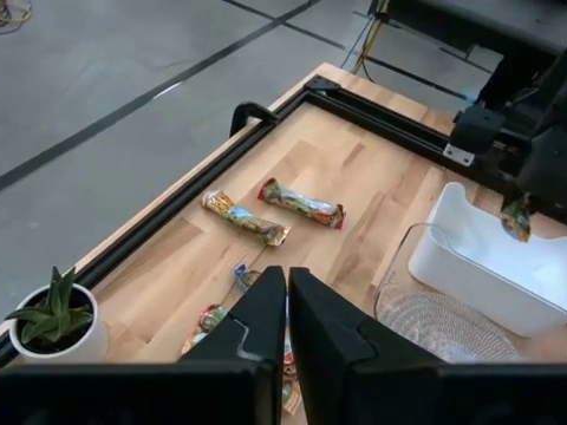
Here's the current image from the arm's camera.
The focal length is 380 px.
[INFO] d(the green plant located at 53,325, pixel 356,142): 57.2 centimeters
[INFO] the green plant located at 53,325 depth from viewpoint: 32.1 centimeters
[INFO] Distance (pixel 138,311, pixel 354,167): 42.6 centimeters
